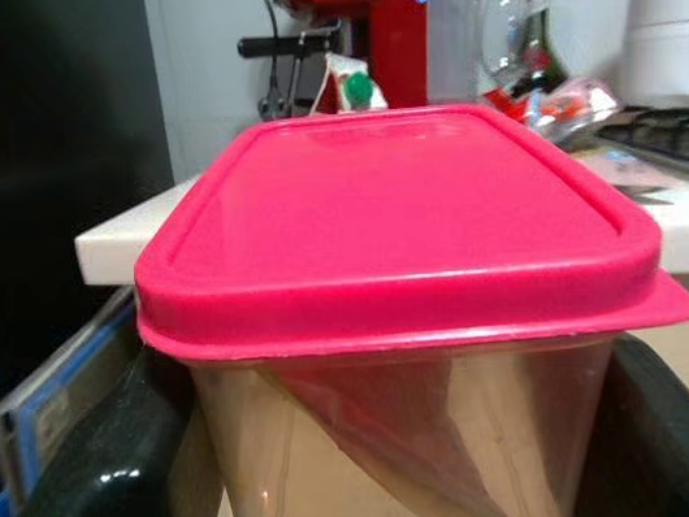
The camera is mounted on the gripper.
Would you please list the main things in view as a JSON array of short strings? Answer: ["clear container with pink lid", "white countertop", "red appliance", "carton with green cap", "green glass bottle", "clear and red plastic packaging", "white container", "black gripper fingers"]
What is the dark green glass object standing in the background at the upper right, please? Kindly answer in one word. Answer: Bottle
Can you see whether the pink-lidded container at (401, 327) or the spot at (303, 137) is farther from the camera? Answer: When the pink-lidded container at (401, 327) and the spot at (303, 137) are compared by camera distance, the farther is the spot at (303, 137).
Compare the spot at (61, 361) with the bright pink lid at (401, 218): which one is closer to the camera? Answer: Depth-wise, of the spot at (61, 361) and the bright pink lid at (401, 218), the nearer is the bright pink lid at (401, 218).
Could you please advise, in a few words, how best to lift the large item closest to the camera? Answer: Grip its sides, not the top
